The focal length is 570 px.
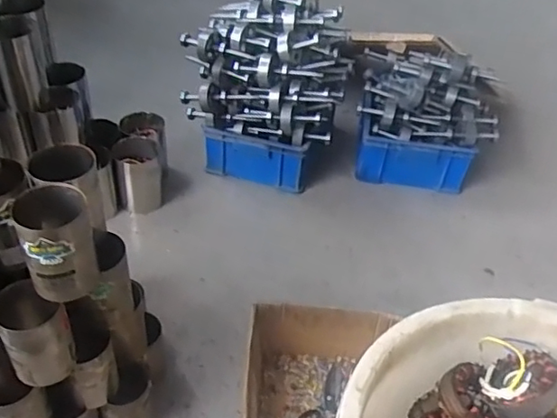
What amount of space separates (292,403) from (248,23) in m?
0.884

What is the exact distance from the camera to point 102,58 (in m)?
1.794

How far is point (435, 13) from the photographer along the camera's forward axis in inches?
105.31

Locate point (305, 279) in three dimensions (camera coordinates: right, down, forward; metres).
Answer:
(0.061, 0.165, 1.325)

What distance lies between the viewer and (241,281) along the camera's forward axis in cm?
127.9

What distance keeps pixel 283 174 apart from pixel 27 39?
26.87 inches

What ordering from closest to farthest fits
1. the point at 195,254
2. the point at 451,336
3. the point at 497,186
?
1. the point at 451,336
2. the point at 195,254
3. the point at 497,186

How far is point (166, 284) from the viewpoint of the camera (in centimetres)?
124.6

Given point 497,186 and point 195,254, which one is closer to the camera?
point 195,254

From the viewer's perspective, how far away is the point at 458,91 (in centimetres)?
157.7

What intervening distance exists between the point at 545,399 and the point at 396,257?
809 millimetres

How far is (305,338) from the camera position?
3.583 ft

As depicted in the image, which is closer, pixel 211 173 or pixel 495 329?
pixel 495 329

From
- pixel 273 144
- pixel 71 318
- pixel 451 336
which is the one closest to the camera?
pixel 451 336

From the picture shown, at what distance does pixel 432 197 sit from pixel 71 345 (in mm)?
1078

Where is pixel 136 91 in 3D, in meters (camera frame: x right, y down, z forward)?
(-0.480, -0.394, 1.913)

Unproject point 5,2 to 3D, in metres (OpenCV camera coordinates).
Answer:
(-0.553, -0.419, 1.136)

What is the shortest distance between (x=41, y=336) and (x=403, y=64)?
1.183m

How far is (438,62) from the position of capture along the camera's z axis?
58.53 inches

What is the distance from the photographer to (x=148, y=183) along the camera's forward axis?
1.396 metres

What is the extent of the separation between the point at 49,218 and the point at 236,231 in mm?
662

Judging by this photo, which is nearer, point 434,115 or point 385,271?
point 385,271

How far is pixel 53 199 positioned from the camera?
2.354 feet
